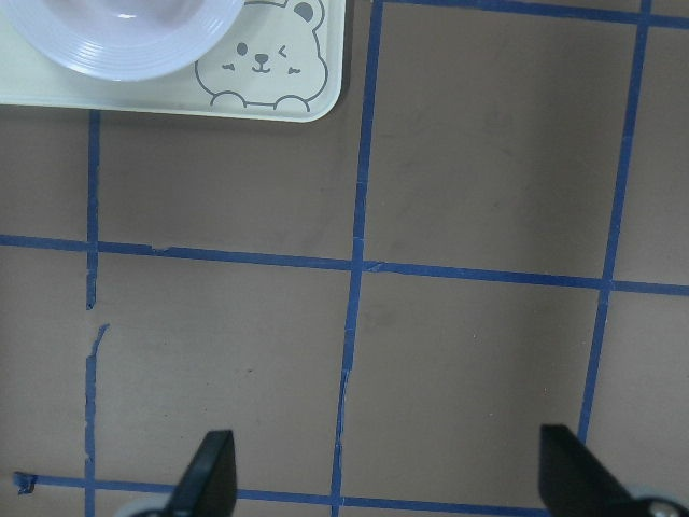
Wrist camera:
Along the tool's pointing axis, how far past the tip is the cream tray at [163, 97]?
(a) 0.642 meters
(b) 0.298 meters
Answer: (b)
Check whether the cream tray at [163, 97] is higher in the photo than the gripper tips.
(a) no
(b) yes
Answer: (b)
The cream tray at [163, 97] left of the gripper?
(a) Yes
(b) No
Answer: (a)
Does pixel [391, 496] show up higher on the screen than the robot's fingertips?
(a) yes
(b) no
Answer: (b)
